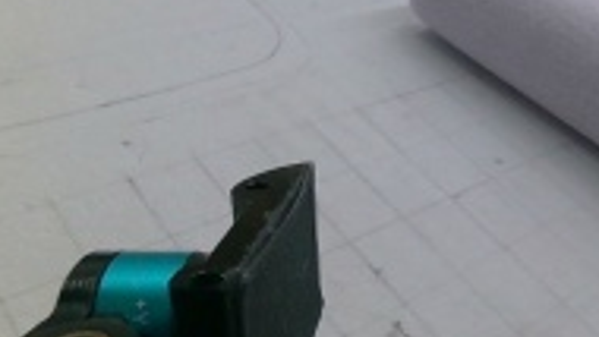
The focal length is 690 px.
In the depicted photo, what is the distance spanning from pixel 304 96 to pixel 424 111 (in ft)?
0.14

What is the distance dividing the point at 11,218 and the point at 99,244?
0.02 m

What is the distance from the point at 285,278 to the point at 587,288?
132mm

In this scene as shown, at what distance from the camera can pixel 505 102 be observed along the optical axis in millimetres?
250

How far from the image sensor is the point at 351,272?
179 millimetres

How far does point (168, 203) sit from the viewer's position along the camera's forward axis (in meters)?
0.19

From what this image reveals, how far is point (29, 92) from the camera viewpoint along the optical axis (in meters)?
0.22

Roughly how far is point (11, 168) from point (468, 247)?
123 millimetres

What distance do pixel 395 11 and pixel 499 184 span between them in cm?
10.8

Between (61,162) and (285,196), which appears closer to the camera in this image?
(285,196)

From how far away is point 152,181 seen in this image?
0.20 m

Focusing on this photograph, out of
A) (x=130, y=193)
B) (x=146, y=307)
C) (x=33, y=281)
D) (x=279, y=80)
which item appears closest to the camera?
(x=146, y=307)

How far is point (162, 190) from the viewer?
19.4 cm

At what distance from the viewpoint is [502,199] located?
0.21 meters

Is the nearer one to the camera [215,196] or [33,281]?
[33,281]

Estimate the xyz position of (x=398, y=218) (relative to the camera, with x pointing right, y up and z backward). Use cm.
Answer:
(2.9, -1.5, -19.7)

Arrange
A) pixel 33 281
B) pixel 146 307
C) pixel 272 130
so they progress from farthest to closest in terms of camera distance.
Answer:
pixel 272 130 → pixel 33 281 → pixel 146 307

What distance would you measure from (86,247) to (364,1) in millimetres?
166

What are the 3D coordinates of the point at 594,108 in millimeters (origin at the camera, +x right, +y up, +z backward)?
(100, 21, -220)

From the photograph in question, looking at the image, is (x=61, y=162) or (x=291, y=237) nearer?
(x=291, y=237)

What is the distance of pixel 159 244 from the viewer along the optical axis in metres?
0.18

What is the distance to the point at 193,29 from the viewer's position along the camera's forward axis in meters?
0.26

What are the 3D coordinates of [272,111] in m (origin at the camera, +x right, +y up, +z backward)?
(-0.008, 0.018, -0.226)
